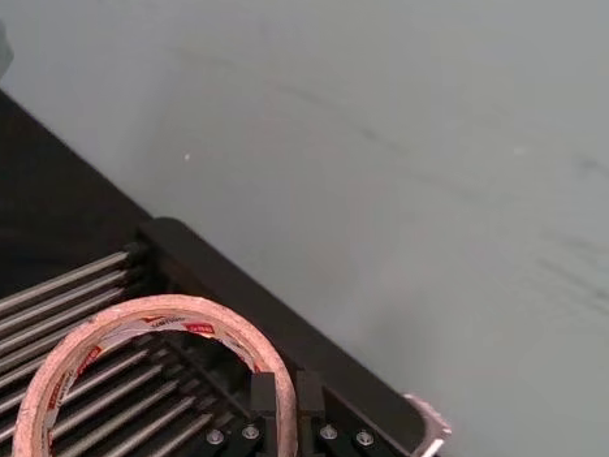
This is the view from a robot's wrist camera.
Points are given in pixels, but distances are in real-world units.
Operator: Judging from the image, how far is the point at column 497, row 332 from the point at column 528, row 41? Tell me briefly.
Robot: About 17 centimeters apart.
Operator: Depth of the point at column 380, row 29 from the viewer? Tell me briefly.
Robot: It's 32 centimeters away.
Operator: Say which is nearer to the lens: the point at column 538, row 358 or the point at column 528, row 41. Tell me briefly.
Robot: Looks like the point at column 528, row 41.
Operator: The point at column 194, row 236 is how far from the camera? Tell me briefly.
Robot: The depth is 34 centimeters.
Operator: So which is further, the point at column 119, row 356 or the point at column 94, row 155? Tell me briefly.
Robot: The farther one is the point at column 94, row 155.
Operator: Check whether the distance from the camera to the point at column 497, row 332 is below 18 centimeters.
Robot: no
